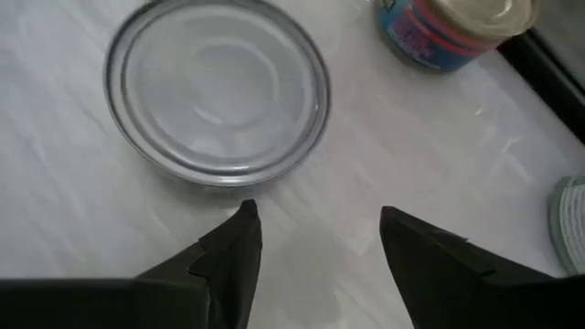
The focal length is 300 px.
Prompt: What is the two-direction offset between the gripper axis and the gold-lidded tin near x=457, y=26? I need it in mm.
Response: right: 78mm / up: 70mm

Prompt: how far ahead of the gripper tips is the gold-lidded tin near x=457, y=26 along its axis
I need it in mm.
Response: around 83mm

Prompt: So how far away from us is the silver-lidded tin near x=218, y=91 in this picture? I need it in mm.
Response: around 124mm

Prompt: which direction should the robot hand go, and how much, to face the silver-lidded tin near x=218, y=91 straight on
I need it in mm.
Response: left: 43mm / up: 41mm

